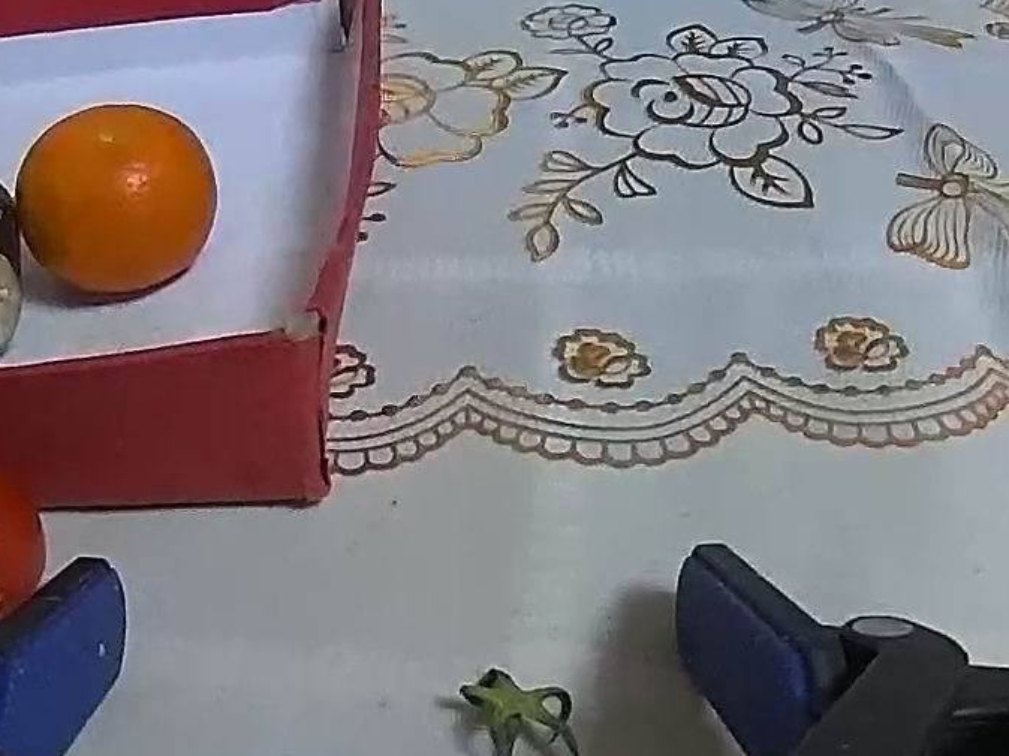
Please tell me the depth of the orange as seen from the camera. Report lengths in centimetres.
Answer: Looks like 21.9 centimetres.
I need the width of the orange. Report lengths in centimetres.
Answer: 4.2 centimetres
